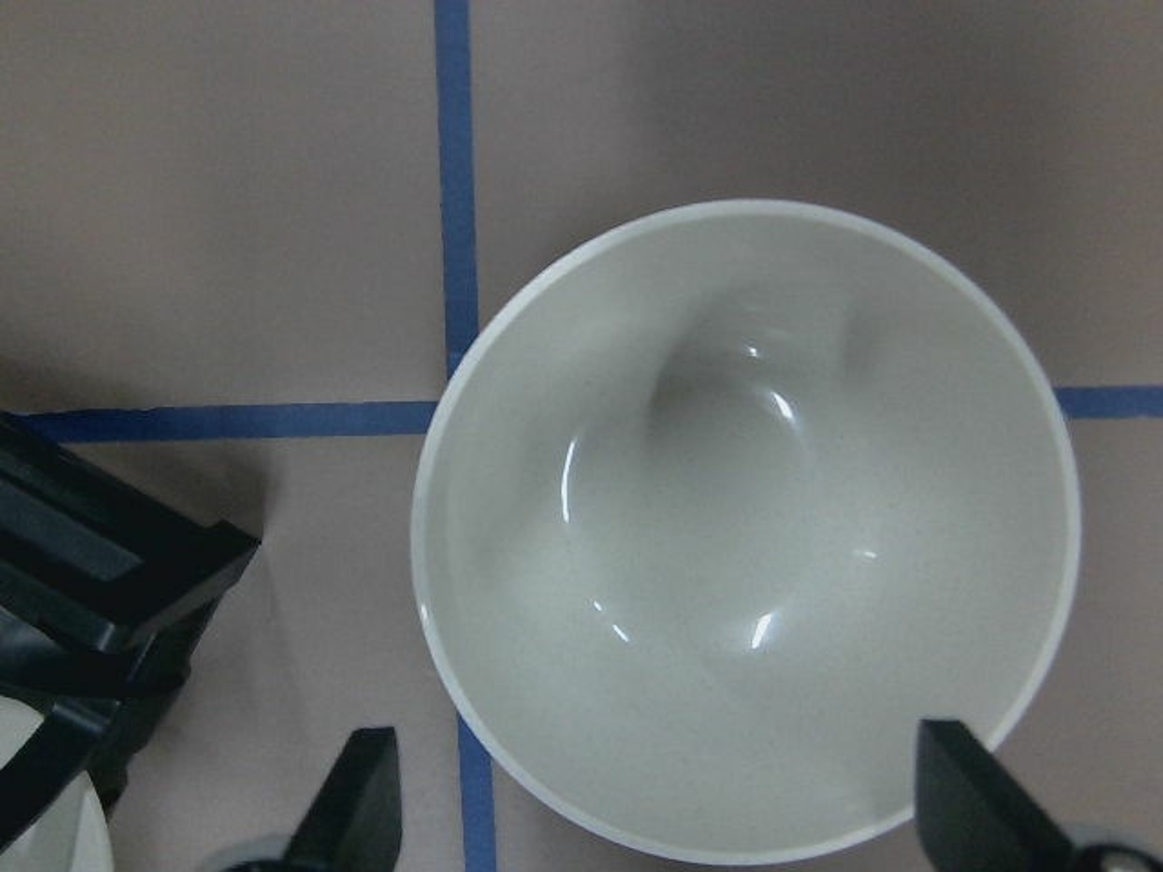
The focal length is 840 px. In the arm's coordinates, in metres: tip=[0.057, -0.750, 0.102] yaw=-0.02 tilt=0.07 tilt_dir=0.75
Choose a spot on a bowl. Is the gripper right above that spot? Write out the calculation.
Bowl: pixel (745, 507)
Where the gripper would land: (616, 612)
Error right in the picture ≈ 0.039 m
Error up in the picture ≈ 0.030 m
Picture right, in the arm's axes = (cos(yaw), sin(yaw)) = (cos(-0.02), sin(-0.02)) = (1.000, -0.020)
Picture up, in the arm's axes = (-sin(yaw), cos(yaw)) = (0.020, 1.000)
Move = error right × picture right + error up × picture up = 0.039 × (1.000, -0.020) + 0.030 × (0.020, 1.000) = (0.040, 0.029) m
Target = tip + move = (0.057, -0.750) + (0.040, 0.029) = (0.097, -0.721) m
Length of the move = √(0.040² + 0.029²) = 0.049 m
Lined up (within 0.02 m)? 0.049 ≥ 0.02, so no
